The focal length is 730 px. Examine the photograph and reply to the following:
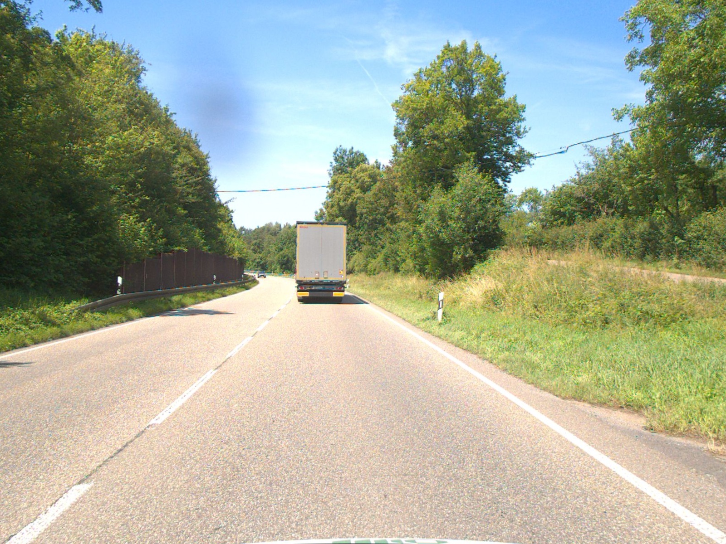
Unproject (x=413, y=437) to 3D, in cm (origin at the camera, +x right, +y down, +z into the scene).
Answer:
(47, 148, 689)

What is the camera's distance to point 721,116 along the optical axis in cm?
3045

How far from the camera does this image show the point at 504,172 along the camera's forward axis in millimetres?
54015

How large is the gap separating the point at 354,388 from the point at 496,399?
6.17 feet

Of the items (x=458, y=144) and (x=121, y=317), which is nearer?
(x=121, y=317)

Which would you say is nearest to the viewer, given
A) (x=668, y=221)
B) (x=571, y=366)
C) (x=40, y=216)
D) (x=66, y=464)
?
(x=66, y=464)

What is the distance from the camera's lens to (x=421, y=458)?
6159mm

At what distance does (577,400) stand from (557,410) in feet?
2.47

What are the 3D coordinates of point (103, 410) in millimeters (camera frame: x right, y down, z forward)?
(-2874, 1462, 8063)

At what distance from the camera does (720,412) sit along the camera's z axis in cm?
734

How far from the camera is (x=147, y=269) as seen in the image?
36304 millimetres

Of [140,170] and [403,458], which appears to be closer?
[403,458]

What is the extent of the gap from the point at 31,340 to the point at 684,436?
1290 cm

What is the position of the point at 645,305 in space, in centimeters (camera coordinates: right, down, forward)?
(602, 68, 1573)

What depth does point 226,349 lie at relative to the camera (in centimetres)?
1435

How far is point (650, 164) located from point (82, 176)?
24.8 metres

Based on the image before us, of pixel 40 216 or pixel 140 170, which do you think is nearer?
pixel 40 216

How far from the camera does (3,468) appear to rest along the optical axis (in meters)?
5.65

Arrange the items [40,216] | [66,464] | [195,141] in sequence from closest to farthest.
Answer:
1. [66,464]
2. [40,216]
3. [195,141]

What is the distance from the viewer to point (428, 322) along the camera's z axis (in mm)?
21213

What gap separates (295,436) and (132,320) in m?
17.8

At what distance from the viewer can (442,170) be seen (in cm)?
5196

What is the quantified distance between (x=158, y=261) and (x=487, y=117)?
22.9m
